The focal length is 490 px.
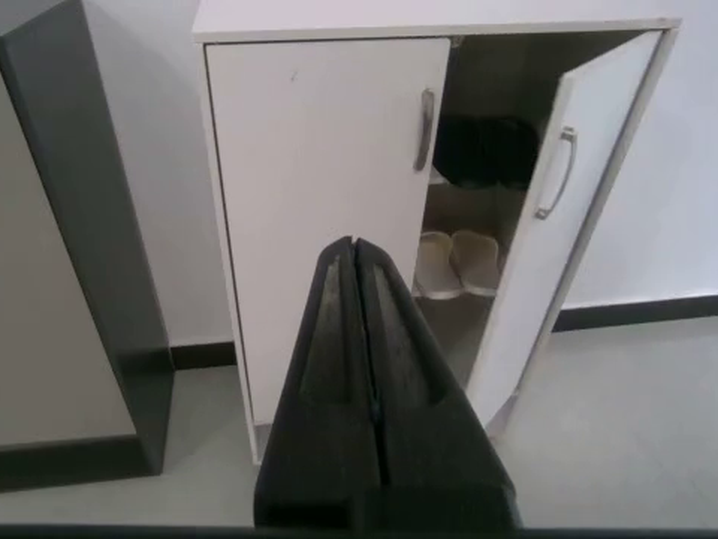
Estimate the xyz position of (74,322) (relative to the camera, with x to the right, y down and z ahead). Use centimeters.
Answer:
(-35.6, 6.6, 57.6)

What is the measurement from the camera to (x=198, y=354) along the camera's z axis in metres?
0.973

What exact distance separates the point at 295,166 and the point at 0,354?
0.452 meters

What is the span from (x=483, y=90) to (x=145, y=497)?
2.794 ft

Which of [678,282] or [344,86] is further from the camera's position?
[678,282]

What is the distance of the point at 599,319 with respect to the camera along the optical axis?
1151 mm

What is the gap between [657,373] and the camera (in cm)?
107.2

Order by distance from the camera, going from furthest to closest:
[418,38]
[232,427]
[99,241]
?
[232,427] > [99,241] > [418,38]

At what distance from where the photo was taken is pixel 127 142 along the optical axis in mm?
709

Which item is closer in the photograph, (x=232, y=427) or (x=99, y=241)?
(x=99, y=241)

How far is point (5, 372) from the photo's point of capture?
598mm

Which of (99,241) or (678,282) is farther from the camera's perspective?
(678,282)

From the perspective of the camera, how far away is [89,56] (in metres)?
0.606

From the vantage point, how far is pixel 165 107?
690mm

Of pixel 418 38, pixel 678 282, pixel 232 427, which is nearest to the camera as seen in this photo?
pixel 418 38

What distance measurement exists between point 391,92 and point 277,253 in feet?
0.720

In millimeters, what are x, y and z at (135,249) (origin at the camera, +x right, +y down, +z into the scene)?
(-368, -33, 771)

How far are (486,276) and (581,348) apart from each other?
467 mm

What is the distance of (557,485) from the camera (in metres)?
0.871

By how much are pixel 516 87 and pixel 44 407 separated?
84.6 cm

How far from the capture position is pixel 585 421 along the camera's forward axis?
969 millimetres

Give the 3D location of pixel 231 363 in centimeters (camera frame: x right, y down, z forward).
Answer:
(-26.7, 19.5, 99.2)

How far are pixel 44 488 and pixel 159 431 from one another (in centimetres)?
20.5
